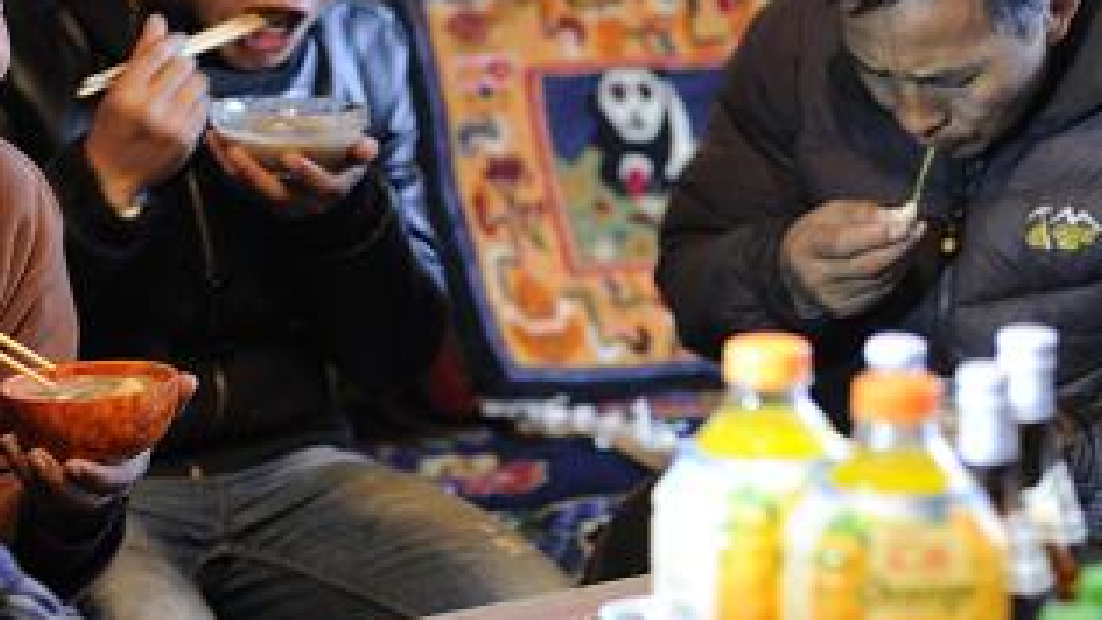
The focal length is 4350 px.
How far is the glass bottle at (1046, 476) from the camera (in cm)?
237.9
